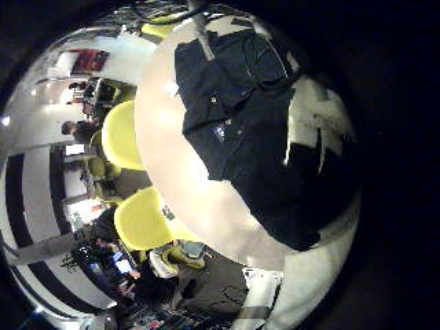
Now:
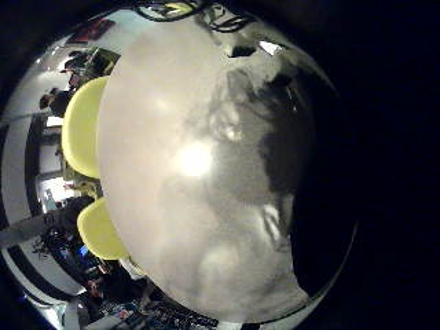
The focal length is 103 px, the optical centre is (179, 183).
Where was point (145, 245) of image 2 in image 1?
[173, 177]
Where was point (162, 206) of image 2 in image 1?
[179, 145]
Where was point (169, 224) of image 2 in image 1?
[183, 151]
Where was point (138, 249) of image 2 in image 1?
[169, 187]
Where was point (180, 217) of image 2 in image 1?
[187, 145]
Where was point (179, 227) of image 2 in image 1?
[187, 150]
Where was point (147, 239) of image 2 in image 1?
[175, 171]
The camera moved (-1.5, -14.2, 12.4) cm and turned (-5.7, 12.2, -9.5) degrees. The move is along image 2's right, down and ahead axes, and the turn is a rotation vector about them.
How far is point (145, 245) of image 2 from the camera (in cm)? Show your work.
In image 1: (173, 177)
Lens distortion: too large to triangulate
Estimated depth: about 13.8 cm
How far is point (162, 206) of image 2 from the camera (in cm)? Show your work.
In image 1: (179, 145)
Lens distortion: small
Without the rotation = (179, 145) rotated by (5.7, -12.2, 9.5) degrees = (164, 131)
Shift in y = 131 - 206 = -75 px
Pixels from centre = 131 - 183 = -52 px
Depth = (focal length * move down - pixels from centre * move ahead) / shift = (103 * (-14.2) - (-52) * 12.4) / (-75) = (-1462.6 - (-644.8)) / (-75) = -817.8 / (-75) = 10.9 cm
